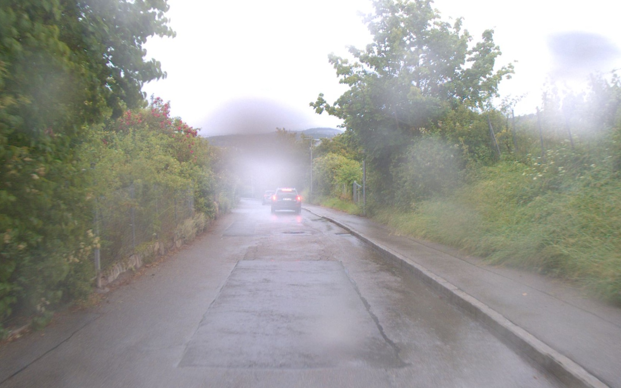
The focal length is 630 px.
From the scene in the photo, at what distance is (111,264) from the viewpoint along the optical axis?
941 cm

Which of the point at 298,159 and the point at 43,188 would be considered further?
the point at 298,159

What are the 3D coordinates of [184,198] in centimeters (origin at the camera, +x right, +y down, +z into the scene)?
(-328, 10, 1656)

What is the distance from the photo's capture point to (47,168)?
5761 millimetres

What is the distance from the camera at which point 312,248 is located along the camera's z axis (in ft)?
49.3

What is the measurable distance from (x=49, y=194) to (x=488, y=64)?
1829cm

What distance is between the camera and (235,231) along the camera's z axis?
19.8m

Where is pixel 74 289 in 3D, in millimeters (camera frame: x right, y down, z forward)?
(-2728, 1052, 7388)

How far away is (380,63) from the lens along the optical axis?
2335 centimetres

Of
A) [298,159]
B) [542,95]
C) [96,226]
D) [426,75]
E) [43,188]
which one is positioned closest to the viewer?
[43,188]

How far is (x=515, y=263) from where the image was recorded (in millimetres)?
10082

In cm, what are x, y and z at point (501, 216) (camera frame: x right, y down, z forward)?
(396, 44, 1285)

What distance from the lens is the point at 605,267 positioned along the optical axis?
286 inches

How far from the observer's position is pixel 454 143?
65.5ft

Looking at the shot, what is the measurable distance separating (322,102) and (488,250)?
482 inches

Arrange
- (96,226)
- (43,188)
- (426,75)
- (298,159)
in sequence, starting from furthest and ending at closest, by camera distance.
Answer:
(298,159) → (426,75) → (96,226) → (43,188)

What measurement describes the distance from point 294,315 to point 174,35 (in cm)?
360

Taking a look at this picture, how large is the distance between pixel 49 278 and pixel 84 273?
0.95 metres

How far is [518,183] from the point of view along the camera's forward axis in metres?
15.0

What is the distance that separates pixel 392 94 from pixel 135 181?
12.7 metres

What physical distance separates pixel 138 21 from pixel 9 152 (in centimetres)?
236

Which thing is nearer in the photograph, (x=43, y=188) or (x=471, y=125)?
(x=43, y=188)
